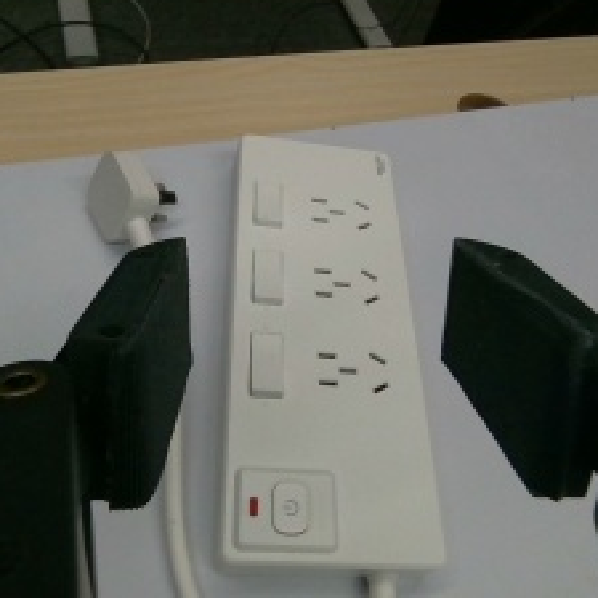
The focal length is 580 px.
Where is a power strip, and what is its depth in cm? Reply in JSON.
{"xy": [330, 493], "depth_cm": 21.8}
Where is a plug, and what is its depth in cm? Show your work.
Pixel: (126, 198)
Opposite edges: (104, 238), (145, 167)
Apparent size = sqrt((145 - 104)**2 + (238 - 167)**2) = 82 px
True size ~ 4.1 cm
Distance = focal length * true size / apparent size = 580 * 4.1 / 82 = 29.0 cm
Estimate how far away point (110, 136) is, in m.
0.35
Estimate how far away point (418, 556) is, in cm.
21.2
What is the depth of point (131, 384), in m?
0.07
